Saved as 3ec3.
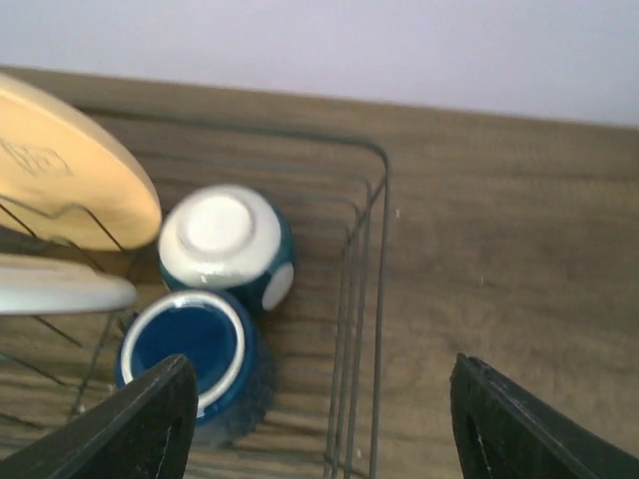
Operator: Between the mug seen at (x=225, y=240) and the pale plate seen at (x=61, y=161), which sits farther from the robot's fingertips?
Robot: pale plate
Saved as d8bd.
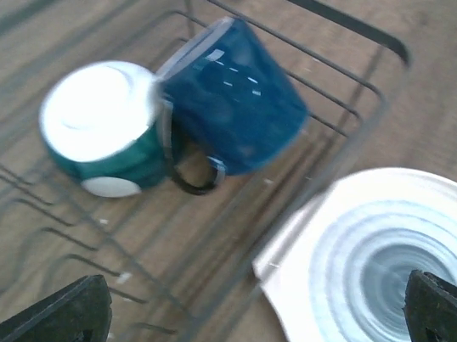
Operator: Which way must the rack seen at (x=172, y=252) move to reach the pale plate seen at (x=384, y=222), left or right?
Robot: right
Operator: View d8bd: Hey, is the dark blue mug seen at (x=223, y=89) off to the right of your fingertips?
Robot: Nope.
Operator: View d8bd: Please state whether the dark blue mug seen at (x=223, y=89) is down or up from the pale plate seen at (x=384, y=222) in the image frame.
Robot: up
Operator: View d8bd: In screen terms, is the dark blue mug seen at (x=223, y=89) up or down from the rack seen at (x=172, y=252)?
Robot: up
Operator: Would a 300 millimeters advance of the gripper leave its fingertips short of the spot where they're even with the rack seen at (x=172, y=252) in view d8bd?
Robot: Nope.
